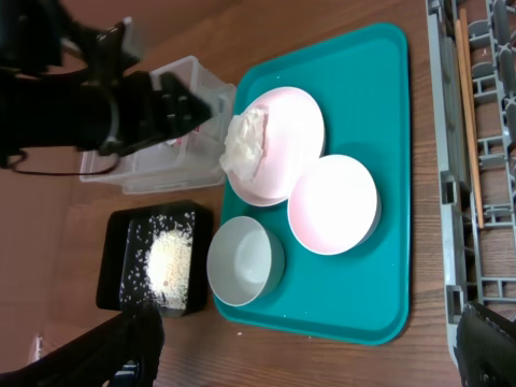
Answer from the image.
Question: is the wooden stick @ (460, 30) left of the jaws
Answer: Nope.

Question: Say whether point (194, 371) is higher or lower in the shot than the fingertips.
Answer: Lower.

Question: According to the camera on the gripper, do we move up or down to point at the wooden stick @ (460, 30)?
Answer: Up.

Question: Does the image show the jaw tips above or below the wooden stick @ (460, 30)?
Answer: Below.

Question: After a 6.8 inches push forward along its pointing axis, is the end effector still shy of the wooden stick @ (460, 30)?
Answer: Yep.

